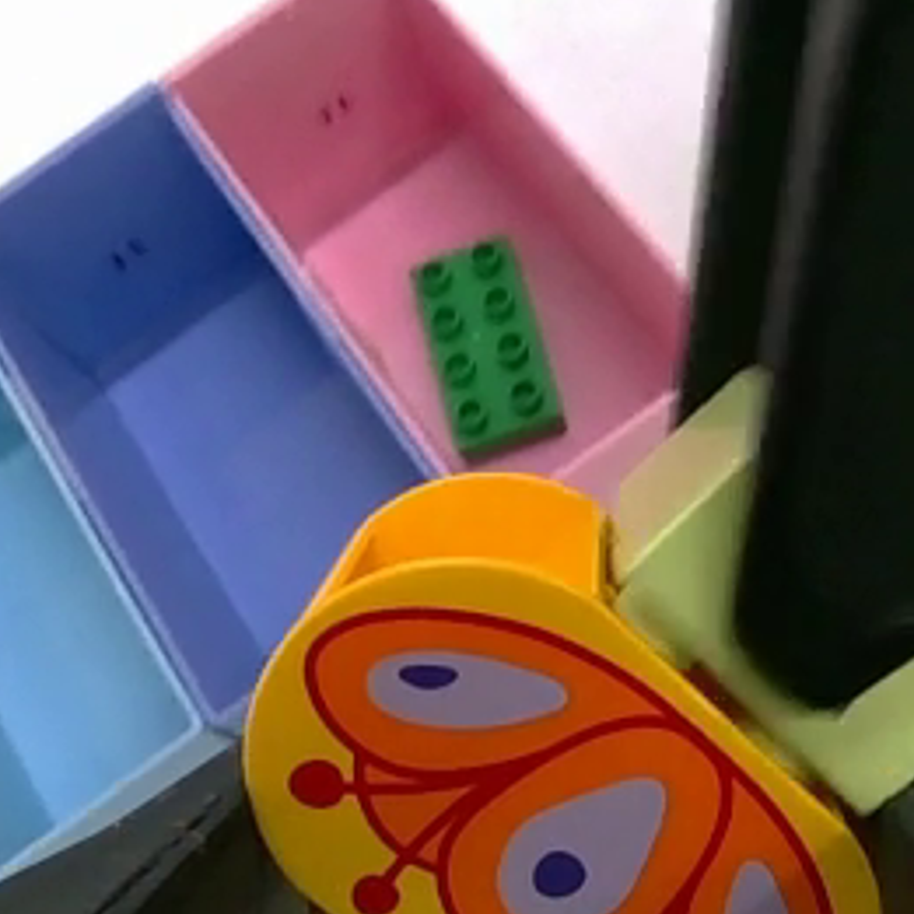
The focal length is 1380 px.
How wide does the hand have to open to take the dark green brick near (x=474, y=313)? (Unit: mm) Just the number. 33
